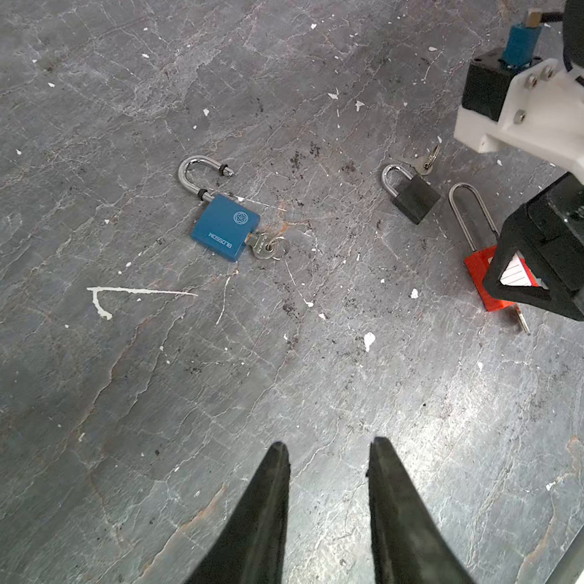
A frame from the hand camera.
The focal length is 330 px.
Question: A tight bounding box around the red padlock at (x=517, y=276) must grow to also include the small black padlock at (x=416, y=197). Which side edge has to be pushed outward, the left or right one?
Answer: left

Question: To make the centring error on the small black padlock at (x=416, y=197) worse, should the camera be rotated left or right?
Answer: left

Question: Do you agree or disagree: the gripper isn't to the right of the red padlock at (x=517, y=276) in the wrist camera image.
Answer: agree

